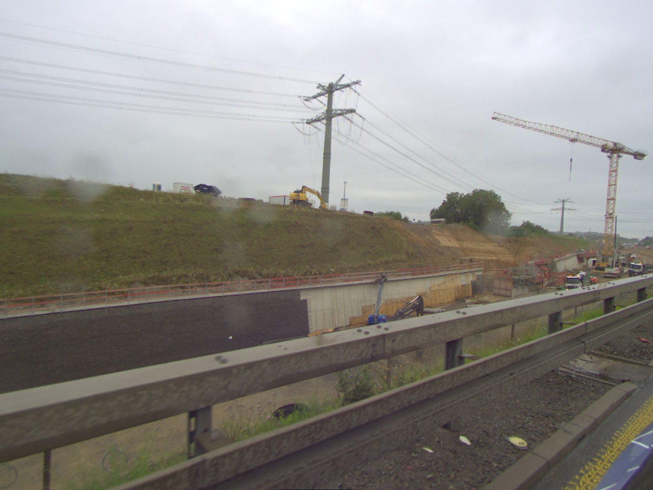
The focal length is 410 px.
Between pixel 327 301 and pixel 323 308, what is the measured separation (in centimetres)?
104

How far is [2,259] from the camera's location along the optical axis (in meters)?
35.8

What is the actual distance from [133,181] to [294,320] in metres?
30.8

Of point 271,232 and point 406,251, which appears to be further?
point 406,251

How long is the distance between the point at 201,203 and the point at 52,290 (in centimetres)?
2456

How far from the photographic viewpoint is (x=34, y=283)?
34836 mm

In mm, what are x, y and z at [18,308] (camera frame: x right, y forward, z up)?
(-25161, 32778, -4968)

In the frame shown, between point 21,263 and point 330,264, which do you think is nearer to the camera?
point 21,263

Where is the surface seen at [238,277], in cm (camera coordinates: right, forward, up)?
(-1014, 4694, -358)

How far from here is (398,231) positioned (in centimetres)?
7805

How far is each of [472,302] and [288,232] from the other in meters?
33.7

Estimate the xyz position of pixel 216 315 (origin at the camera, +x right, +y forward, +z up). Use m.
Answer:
(-11.05, 40.70, -6.80)

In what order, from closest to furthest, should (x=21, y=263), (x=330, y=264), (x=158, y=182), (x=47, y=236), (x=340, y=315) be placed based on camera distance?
(x=21, y=263) < (x=47, y=236) < (x=340, y=315) < (x=330, y=264) < (x=158, y=182)

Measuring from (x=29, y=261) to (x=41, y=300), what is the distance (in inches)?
205

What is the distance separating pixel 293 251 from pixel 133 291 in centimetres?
2230

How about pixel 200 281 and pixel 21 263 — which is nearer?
pixel 21 263

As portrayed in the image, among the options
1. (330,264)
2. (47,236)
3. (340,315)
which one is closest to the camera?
(47,236)

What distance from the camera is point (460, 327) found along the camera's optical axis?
164ft

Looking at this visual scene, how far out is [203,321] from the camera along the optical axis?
130 feet

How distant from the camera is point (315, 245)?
59.6 m

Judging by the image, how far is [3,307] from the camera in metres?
32.2

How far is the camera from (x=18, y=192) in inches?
1834

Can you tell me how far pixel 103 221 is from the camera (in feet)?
147
